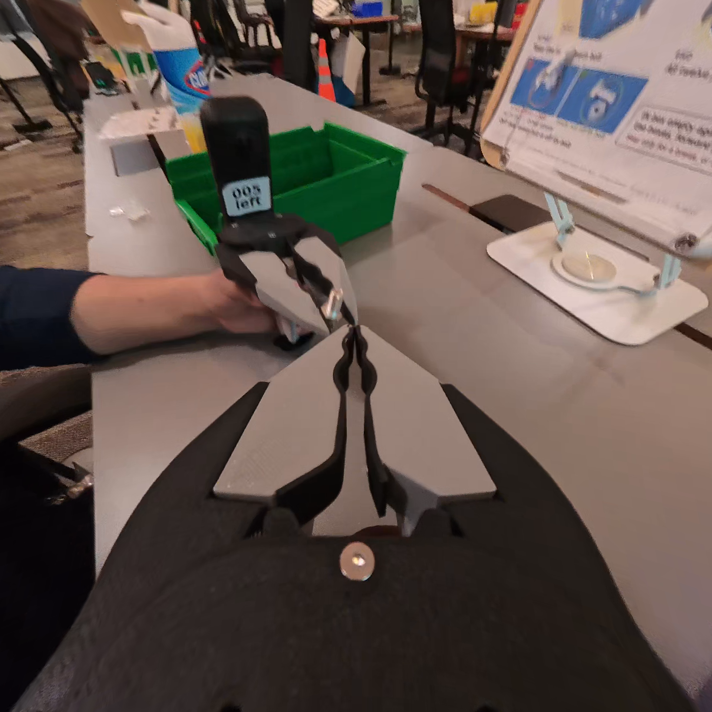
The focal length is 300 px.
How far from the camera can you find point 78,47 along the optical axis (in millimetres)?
2238

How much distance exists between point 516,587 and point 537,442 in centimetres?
25.4

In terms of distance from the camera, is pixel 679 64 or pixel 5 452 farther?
pixel 5 452

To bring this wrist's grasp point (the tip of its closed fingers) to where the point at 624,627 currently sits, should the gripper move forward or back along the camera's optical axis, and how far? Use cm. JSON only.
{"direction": "back", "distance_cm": 10.7}

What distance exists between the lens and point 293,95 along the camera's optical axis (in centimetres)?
108.7

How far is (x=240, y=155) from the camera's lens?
224 mm

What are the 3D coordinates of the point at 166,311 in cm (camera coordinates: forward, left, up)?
(30.7, 19.5, 4.6)

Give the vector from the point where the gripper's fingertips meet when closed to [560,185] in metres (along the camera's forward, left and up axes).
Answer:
(0.133, -0.196, 0.149)

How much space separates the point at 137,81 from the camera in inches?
52.27

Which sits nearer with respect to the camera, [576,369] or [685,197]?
[685,197]

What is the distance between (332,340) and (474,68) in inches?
125.79

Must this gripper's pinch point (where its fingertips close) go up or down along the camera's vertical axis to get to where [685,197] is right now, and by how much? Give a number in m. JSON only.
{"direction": "up", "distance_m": 0.107}

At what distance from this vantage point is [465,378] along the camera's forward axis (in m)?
0.303

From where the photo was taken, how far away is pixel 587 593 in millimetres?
49

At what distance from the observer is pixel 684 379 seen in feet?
0.964

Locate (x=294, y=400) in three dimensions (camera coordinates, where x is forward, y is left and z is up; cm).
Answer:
(8.9, 1.8, -1.3)

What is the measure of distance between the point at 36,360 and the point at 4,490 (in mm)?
125

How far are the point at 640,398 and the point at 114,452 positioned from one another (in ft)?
1.596

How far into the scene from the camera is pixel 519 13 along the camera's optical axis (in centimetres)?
196.5

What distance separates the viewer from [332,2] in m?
3.408

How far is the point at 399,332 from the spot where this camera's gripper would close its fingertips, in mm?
200

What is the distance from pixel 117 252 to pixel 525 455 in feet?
1.994

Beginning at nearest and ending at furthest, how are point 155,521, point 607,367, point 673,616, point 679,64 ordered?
point 155,521
point 673,616
point 679,64
point 607,367

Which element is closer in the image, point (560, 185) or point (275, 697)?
point (275, 697)

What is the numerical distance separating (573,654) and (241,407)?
0.081 metres

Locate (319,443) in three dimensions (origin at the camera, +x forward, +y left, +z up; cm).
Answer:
(7.5, 0.9, -2.2)

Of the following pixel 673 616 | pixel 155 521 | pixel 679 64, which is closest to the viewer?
pixel 155 521
